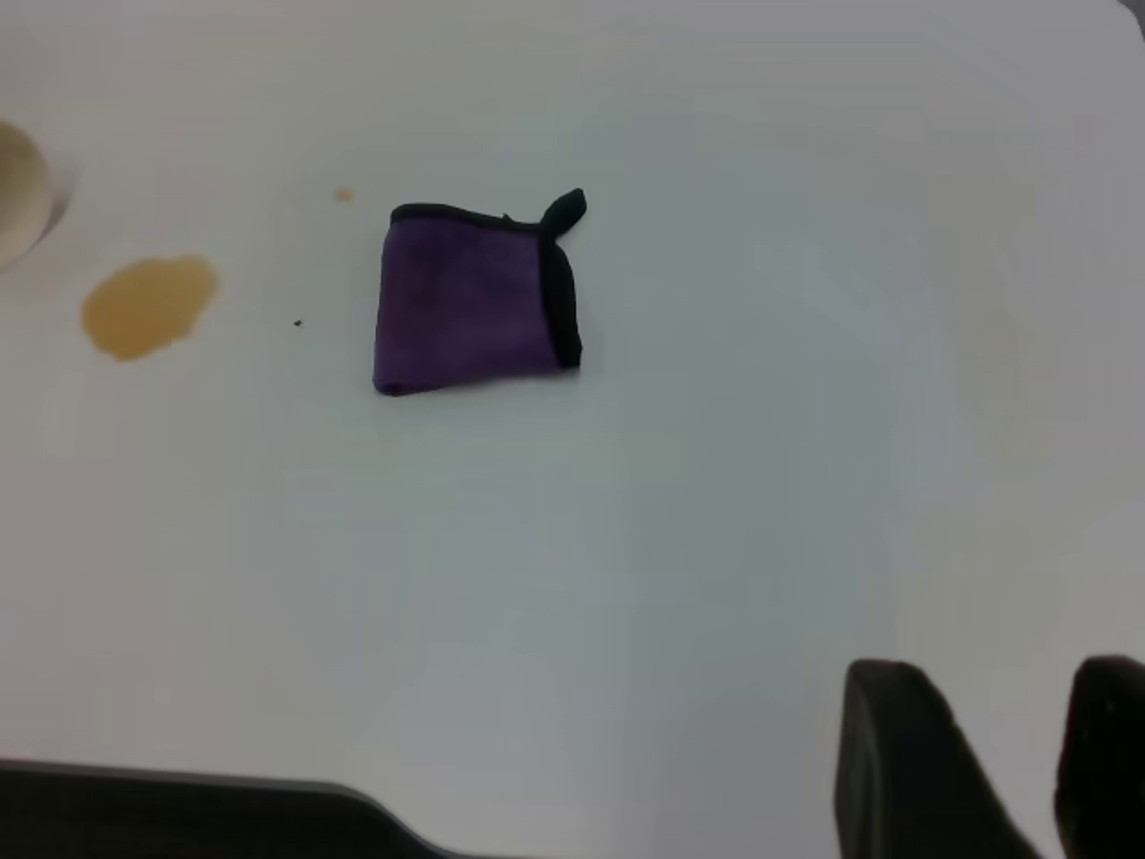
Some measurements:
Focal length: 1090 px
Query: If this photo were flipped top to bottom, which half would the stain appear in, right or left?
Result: left
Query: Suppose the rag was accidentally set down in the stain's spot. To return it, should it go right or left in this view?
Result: right
